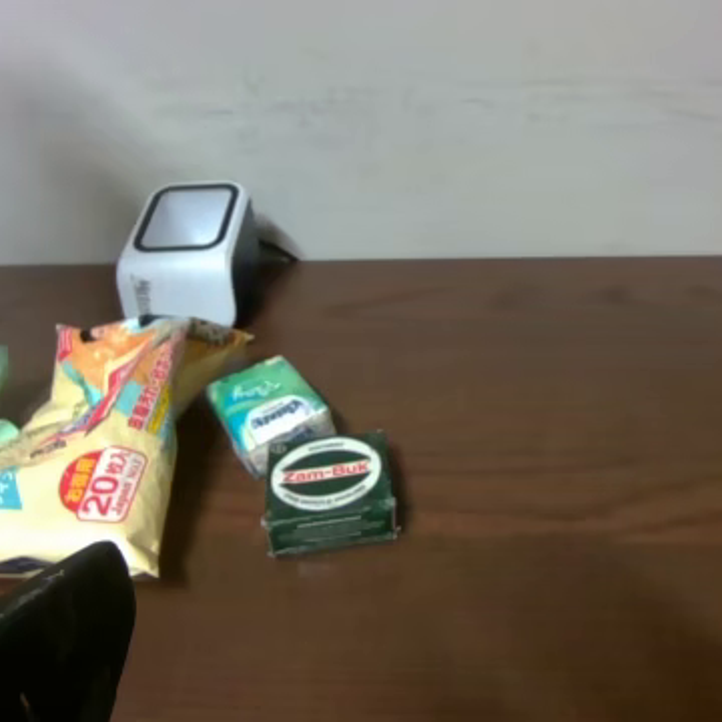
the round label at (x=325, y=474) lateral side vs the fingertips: Left
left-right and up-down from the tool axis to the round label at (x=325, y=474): Left: 2.5 inches and down: 4.6 inches
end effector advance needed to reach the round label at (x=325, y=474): 7.9 inches
